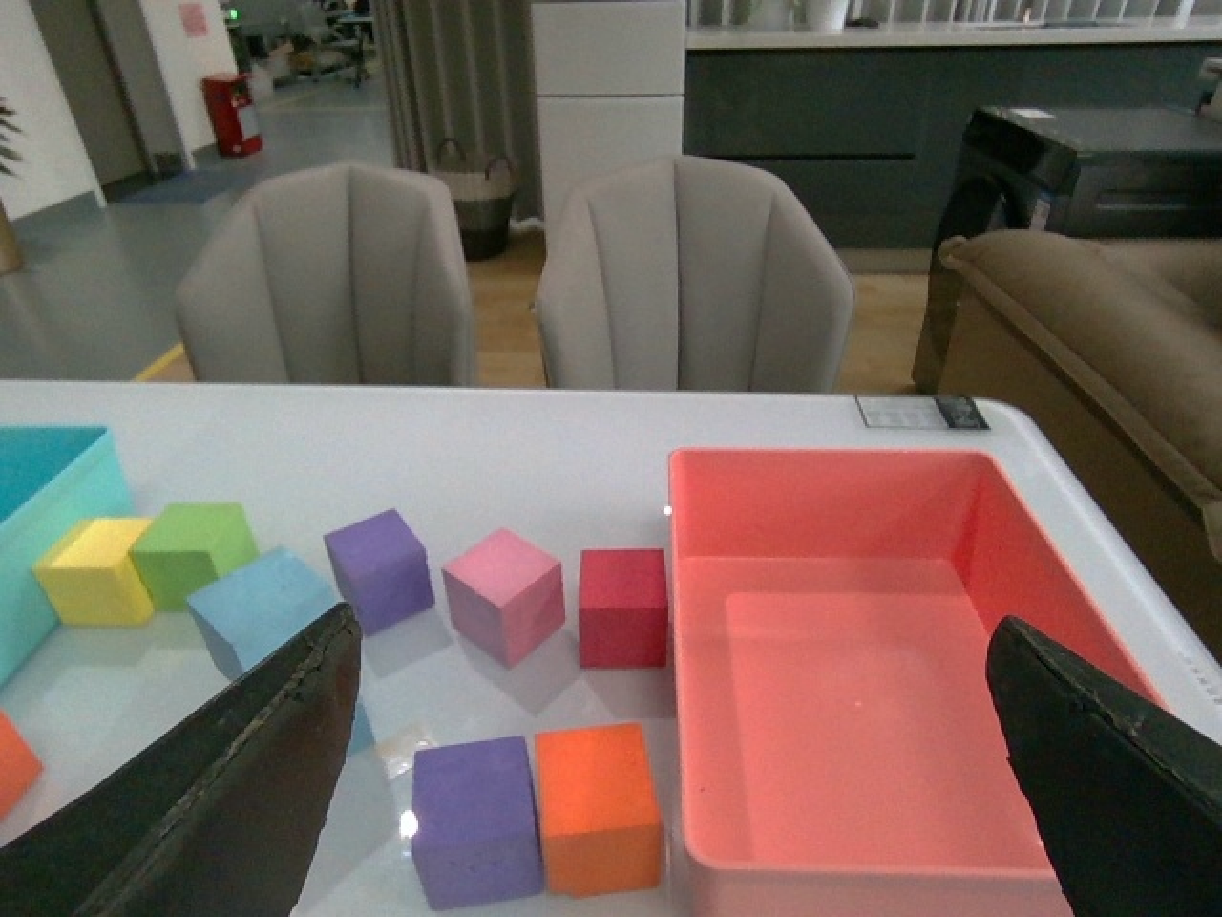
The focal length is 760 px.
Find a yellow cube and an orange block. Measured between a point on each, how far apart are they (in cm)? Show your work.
Yellow cube: pixel (86, 574), depth ≈ 55.3 cm
Orange block: pixel (600, 816), depth ≈ 38.3 cm
Difference in the image plane ≈ 39.2 cm
Depth difference = 55.3 - 38.3 = 17.0 cm
Distance = √(difference in the image plane² + depth difference²) = √(39.2² + 17.0²) = 42.7 cm
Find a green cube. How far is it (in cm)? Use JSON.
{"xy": [193, 543], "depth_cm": 56.9}
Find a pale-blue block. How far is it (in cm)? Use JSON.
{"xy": [249, 612], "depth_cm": 47.8}
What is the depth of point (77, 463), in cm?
59.7
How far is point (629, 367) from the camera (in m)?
1.157
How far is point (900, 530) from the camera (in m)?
0.616
